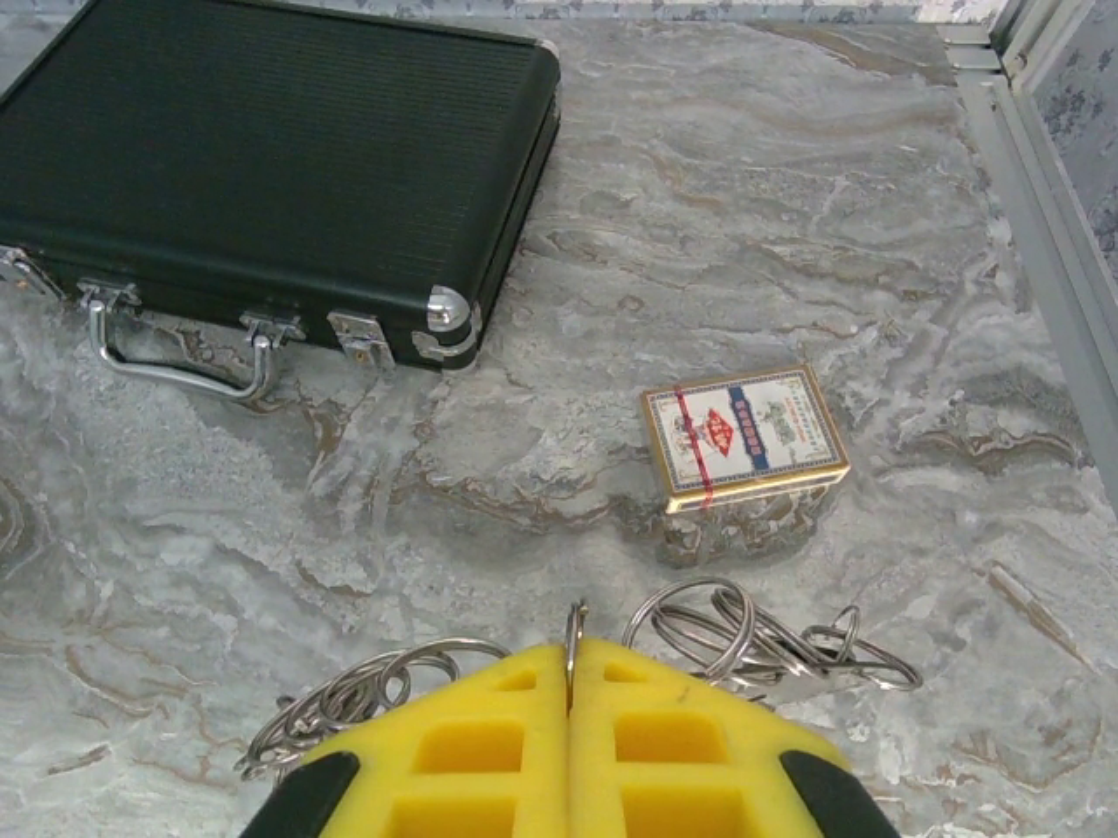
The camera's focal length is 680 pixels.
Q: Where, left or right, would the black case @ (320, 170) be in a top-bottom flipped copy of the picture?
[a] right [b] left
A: [b]
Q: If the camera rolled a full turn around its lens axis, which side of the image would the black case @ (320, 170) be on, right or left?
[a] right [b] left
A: [b]
